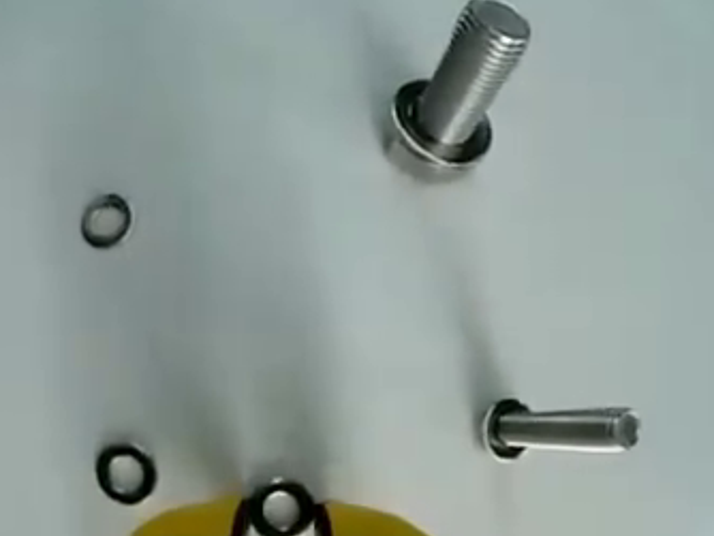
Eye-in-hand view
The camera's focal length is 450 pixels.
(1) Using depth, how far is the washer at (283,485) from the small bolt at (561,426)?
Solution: 7.5 cm
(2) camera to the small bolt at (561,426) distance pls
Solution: 10.0 cm
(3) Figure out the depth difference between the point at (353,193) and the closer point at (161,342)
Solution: 2.7 cm
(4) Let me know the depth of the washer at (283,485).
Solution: 11.3 cm
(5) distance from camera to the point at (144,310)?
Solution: 12.1 cm
